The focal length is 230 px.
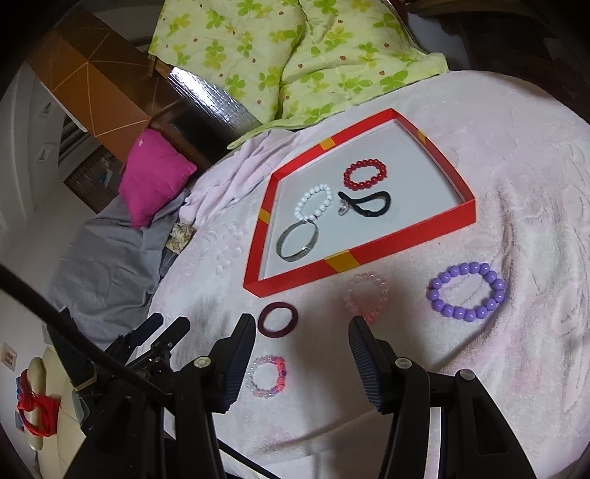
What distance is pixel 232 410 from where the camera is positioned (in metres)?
0.21

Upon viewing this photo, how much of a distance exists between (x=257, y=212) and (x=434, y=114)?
0.39 metres

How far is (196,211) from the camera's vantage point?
69.7 cm

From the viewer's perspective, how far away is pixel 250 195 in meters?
0.55

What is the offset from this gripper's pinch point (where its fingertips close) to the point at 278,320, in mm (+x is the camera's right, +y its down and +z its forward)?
(-24, 31, 117)

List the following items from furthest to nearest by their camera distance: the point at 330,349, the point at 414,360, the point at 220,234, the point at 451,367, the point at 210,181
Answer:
the point at 210,181, the point at 220,234, the point at 330,349, the point at 414,360, the point at 451,367

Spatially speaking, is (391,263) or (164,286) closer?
(391,263)

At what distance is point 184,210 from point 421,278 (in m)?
0.77

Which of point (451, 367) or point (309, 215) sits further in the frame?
point (309, 215)

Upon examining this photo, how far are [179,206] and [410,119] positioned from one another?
2.586ft

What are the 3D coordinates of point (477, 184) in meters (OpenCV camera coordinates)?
(0.190, -0.080, 0.177)

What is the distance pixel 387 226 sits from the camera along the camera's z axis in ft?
0.72

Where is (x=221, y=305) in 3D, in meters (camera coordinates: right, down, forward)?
(-0.123, 0.072, 0.339)

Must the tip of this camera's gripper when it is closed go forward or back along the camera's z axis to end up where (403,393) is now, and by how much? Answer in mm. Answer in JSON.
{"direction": "back", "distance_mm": 70}

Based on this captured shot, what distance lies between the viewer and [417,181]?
22.3 centimetres

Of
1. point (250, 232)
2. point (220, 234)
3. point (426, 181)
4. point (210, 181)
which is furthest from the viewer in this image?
point (210, 181)

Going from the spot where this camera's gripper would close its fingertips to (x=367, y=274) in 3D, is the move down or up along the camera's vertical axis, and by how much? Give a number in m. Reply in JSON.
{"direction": "up", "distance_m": 0.023}

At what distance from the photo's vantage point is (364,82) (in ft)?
1.73

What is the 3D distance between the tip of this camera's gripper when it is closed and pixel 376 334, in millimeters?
79

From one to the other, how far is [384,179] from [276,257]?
174 millimetres

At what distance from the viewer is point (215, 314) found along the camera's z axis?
33.4 centimetres

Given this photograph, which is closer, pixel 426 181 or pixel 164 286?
pixel 426 181

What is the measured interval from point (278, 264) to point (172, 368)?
0.920 feet

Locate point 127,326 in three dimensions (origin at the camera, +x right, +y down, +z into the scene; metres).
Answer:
(-0.585, 0.226, 0.585)

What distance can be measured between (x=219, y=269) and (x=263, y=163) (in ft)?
1.08

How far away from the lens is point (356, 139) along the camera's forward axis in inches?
13.75

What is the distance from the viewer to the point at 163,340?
185 mm
